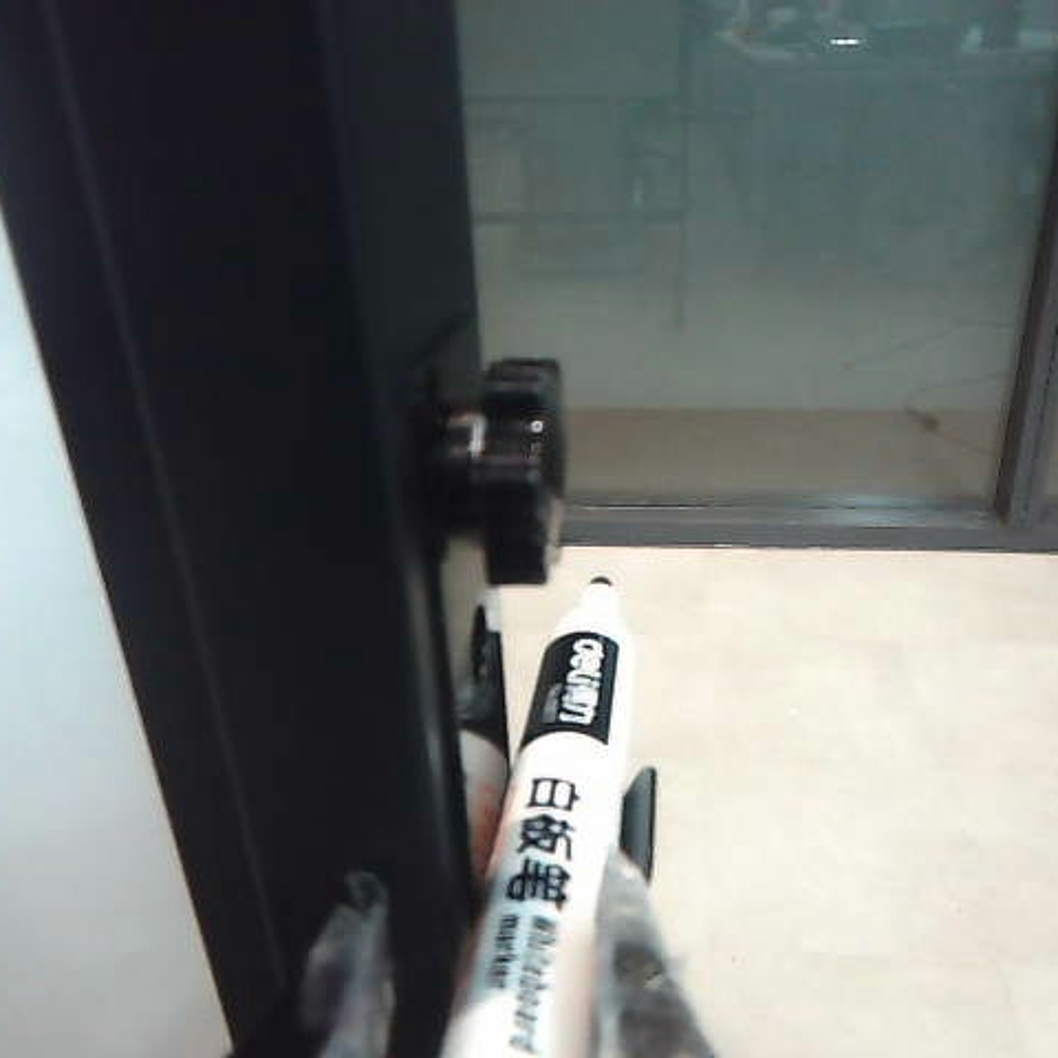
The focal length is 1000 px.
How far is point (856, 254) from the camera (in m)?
1.651
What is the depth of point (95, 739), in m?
0.115
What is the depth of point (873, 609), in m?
1.718
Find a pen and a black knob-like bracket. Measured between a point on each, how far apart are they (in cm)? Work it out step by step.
Pen: at (571, 706), depth ≈ 13.6 cm
Black knob-like bracket: at (494, 455), depth ≈ 9.0 cm
Offset in the image plane ≈ 3.1 cm
Depth offset = 13.6 - 9.0 = 4.6 cm
Distance = √(offset in the image plane² + depth offset²) = √(3.1² + 4.6²) = 5.5 cm
